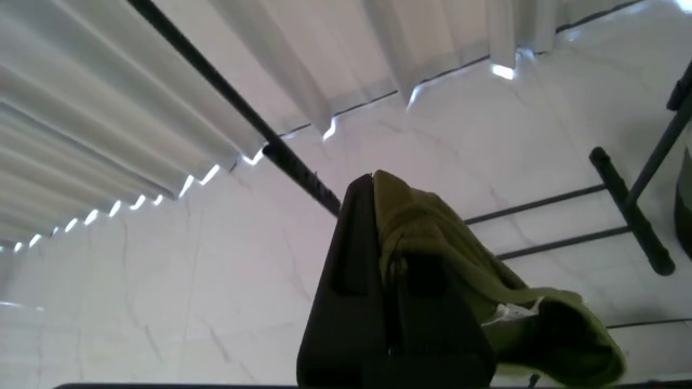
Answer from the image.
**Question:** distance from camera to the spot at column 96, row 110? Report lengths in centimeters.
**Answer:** 140.5 cm.

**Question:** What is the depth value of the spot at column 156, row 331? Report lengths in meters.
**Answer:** 1.542 m.

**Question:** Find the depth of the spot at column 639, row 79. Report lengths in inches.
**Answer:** 45.6 in.

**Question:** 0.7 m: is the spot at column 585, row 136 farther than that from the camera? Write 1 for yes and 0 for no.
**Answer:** 1

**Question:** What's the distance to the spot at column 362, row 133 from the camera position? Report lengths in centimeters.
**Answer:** 154.9 cm.

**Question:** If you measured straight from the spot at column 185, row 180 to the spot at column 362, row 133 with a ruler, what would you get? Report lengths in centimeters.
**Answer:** 100.7 cm.

